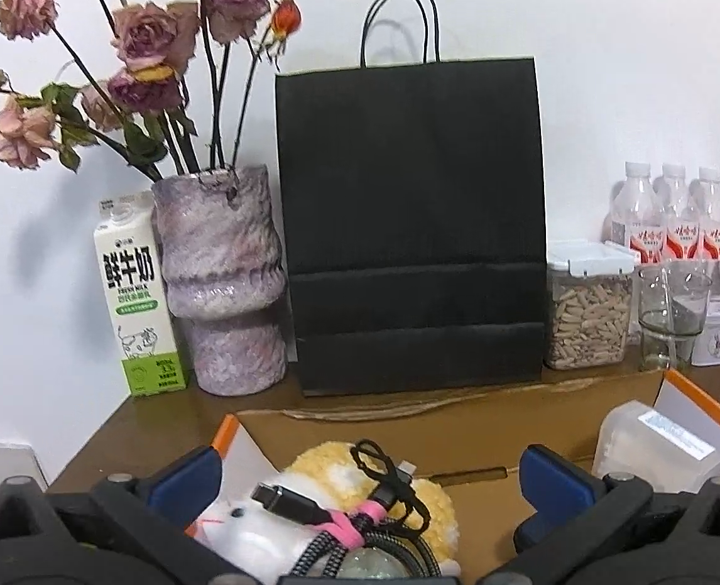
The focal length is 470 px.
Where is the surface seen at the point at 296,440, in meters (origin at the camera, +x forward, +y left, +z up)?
(0.317, 0.045, -0.103)

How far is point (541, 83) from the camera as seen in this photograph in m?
0.501

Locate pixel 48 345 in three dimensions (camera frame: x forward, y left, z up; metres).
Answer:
(0.626, 0.496, -0.073)

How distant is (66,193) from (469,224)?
1.774 ft

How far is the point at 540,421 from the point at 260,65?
483mm

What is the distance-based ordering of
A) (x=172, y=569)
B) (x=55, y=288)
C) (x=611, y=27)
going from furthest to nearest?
1. (x=55, y=288)
2. (x=611, y=27)
3. (x=172, y=569)

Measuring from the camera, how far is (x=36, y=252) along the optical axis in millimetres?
588

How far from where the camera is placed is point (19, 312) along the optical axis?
615 mm

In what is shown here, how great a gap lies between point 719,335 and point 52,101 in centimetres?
76.4

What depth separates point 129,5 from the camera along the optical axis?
30.5 centimetres

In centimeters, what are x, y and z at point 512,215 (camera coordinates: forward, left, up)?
(43.0, -14.6, 7.6)

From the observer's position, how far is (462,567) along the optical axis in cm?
23.9

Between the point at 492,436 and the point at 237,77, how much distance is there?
0.479 meters

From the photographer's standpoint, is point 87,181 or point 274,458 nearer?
point 274,458

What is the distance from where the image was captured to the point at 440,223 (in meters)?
0.442

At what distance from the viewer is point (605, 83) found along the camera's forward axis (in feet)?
1.615

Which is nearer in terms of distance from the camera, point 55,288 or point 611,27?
point 611,27

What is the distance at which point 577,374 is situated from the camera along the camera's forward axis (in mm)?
464

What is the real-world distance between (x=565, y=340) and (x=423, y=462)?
240 mm

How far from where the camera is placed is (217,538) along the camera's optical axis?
0.183 metres

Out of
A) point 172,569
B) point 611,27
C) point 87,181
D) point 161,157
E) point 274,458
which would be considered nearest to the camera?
point 172,569

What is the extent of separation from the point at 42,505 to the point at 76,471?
0.383 meters

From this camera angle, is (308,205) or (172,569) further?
(308,205)
